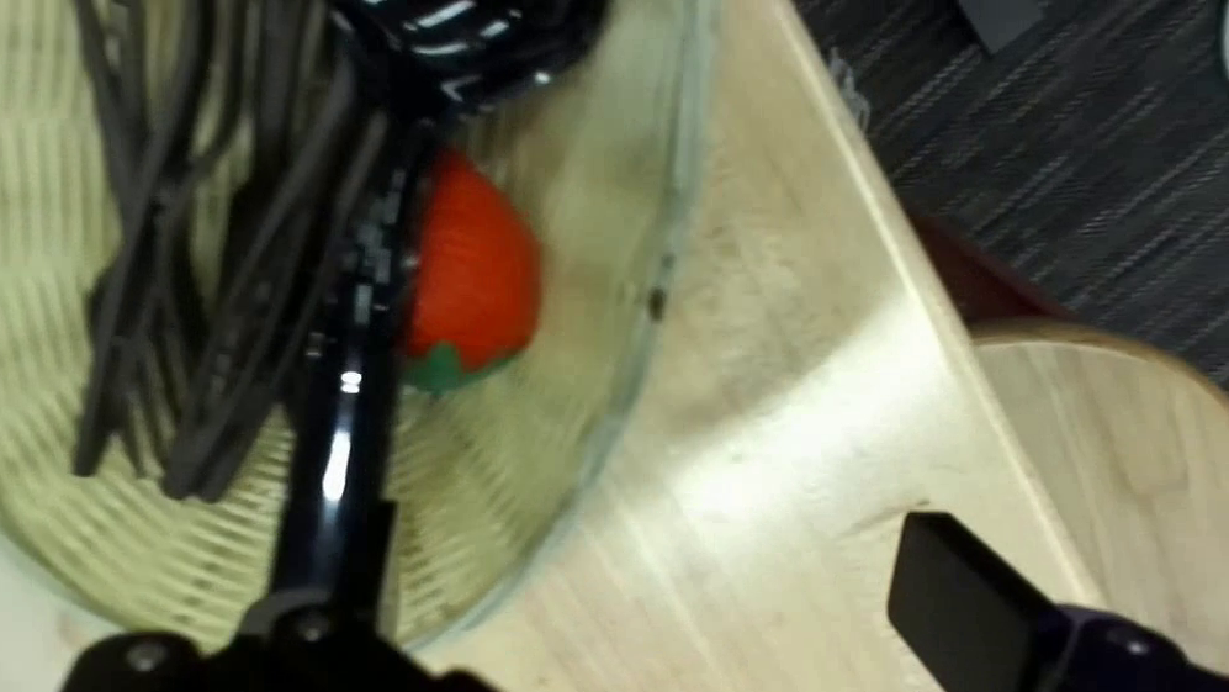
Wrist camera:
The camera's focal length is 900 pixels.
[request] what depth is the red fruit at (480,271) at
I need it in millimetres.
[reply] 184 millimetres.
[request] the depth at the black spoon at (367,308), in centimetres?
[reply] 18.1 centimetres.
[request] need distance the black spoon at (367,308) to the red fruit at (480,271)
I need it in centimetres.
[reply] 2.4 centimetres.
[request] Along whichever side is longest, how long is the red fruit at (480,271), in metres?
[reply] 0.042 metres.
